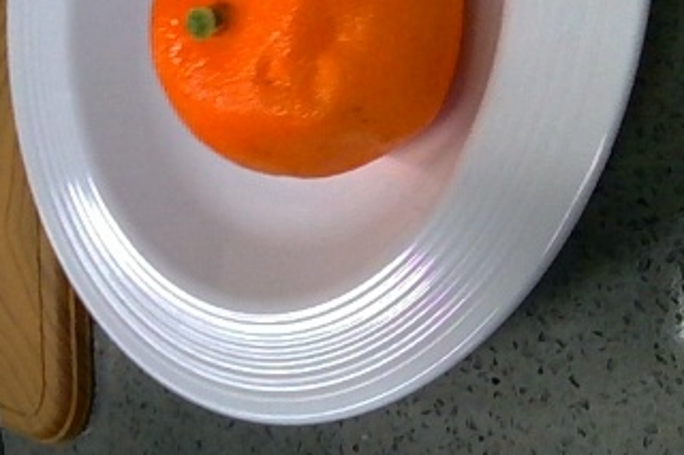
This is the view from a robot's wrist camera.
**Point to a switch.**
not in view

**Point to the plate, then give the depth in cm.**
x=520, y=223, 16.8 centimetres

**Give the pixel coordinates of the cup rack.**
not visible

